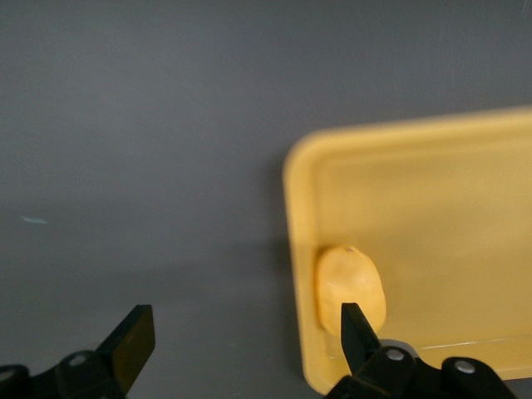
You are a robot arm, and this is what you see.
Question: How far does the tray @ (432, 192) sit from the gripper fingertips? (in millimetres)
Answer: 227 millimetres in a straight line.

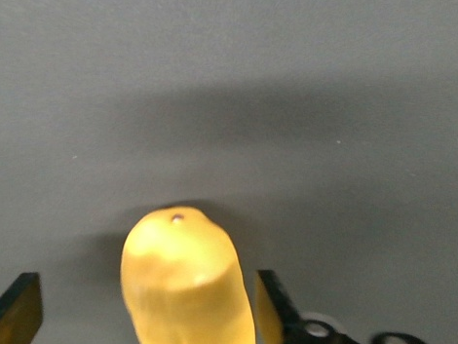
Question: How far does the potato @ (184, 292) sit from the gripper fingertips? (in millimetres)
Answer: 18 millimetres in a straight line.

